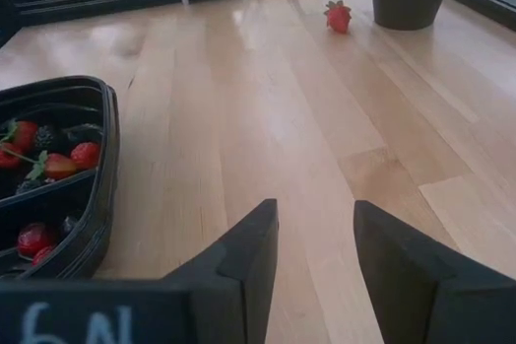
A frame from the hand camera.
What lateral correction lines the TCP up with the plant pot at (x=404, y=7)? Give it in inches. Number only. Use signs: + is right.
5.3
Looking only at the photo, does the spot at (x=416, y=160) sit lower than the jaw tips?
no
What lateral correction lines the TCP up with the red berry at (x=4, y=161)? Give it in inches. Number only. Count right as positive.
-10.2
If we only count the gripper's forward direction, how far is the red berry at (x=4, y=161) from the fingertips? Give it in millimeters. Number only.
161
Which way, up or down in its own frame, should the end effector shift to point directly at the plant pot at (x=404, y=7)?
up
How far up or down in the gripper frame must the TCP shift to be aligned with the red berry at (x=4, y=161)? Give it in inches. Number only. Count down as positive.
1.4
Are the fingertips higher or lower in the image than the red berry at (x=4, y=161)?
lower
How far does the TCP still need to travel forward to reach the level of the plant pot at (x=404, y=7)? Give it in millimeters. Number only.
352
